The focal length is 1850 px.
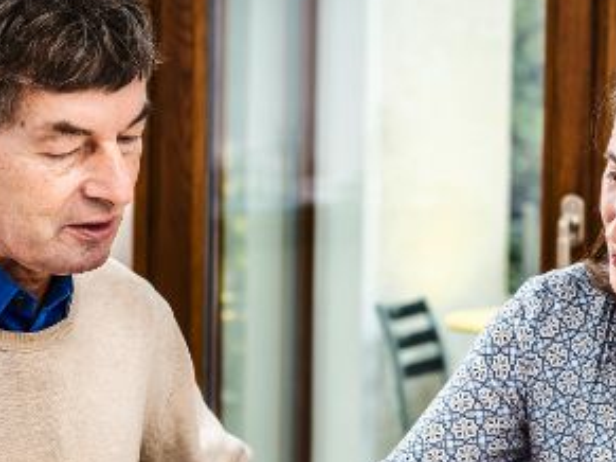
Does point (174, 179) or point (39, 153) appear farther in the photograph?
point (174, 179)

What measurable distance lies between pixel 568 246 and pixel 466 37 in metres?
0.50

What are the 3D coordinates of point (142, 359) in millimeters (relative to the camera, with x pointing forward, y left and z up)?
(2045, 181, -141)

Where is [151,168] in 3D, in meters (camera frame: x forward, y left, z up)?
(3.94, 0.33, 0.13)

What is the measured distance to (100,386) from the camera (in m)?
1.98

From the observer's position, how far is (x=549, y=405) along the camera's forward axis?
2132mm

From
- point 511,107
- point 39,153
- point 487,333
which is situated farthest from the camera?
point 511,107

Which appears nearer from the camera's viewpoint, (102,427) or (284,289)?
(102,427)

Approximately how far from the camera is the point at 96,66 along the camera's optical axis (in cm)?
181

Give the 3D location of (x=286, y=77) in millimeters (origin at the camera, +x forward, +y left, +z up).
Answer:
(3929, 44, 322)

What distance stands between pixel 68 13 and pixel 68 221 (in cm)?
20

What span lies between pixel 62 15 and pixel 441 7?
2023 millimetres

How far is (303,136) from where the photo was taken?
3918 millimetres

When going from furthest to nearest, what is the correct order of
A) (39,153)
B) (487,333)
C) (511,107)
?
(511,107) > (487,333) > (39,153)

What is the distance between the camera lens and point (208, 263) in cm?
393

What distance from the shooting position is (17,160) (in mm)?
1835

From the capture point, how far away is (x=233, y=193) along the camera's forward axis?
3.95 metres

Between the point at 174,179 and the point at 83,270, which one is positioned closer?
the point at 83,270

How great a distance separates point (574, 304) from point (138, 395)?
54 cm

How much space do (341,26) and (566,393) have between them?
1863mm

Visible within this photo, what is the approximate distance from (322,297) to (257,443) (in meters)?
0.35

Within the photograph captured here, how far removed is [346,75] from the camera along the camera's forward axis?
387cm

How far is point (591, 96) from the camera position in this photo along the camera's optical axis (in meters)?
3.53
